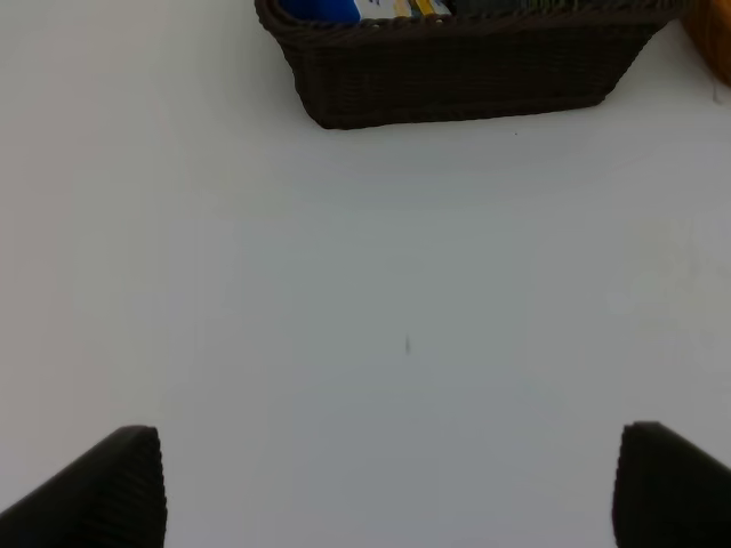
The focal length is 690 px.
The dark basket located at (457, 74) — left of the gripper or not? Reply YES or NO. NO
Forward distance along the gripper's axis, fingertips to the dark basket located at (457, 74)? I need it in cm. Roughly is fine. 40
